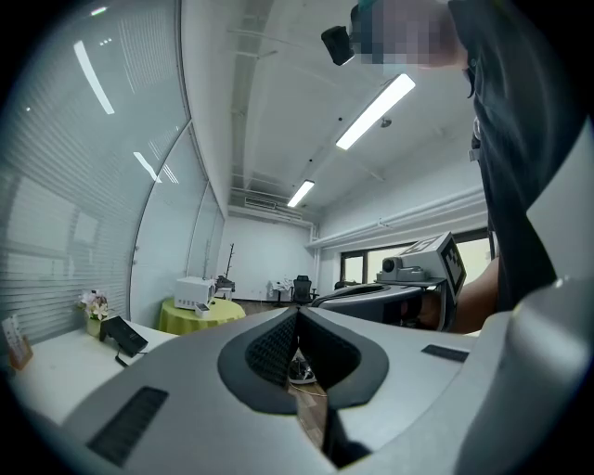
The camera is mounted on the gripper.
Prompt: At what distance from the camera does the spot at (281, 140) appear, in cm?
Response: 233.6 cm.

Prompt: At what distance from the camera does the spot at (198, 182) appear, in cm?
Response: 151.3 cm.

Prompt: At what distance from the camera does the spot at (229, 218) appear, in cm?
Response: 393.0 cm.

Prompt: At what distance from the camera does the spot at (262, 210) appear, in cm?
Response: 407.0 cm.

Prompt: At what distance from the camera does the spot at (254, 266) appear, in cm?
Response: 395.4 cm.

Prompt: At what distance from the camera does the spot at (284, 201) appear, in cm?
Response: 433.9 cm.

